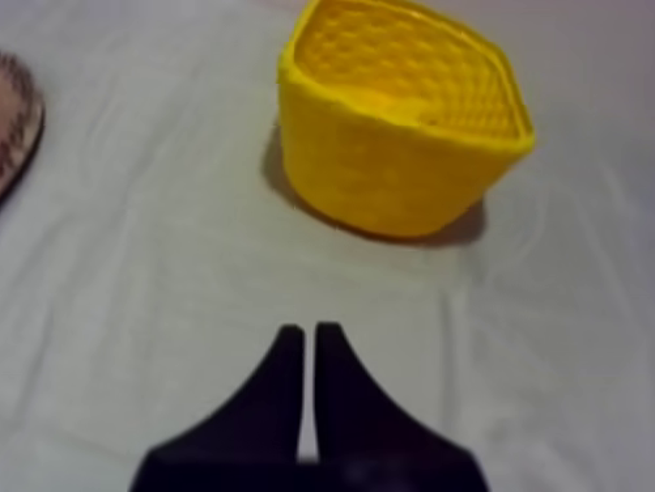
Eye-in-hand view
(1) From where this photo was taken, how far away is the spot at pixel (463, 310)?
A. 19.3 centimetres B. 10.8 centimetres C. 6.1 centimetres D. 34.2 centimetres
Solution: D.
(2) How far does the camera sit from the spot at pixel (17, 45)?
A. 24.0 centimetres B. 42.6 centimetres
Solution: B.
(3) Tell me the distance from the viewpoint to the spot at pixel (29, 173).
A. 18.1 centimetres B. 32.7 centimetres C. 59.1 centimetres D. 106.8 centimetres
Solution: B.
(4) Depth of the basket at (399, 157) from the viewer?
A. 8.9 centimetres B. 4.8 centimetres C. 16.3 centimetres D. 30.0 centimetres
Solution: D.
